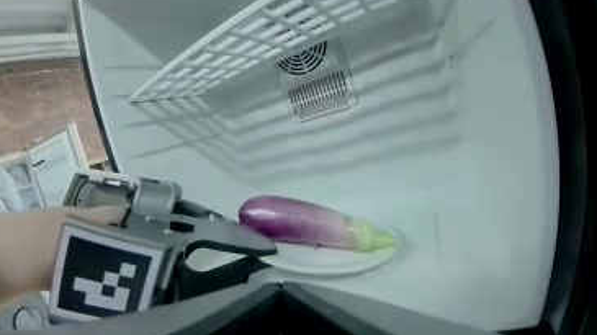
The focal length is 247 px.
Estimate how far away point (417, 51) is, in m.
0.270
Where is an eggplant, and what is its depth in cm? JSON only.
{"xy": [303, 219], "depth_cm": 24.6}
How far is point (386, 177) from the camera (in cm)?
33.2
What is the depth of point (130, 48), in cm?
29.6
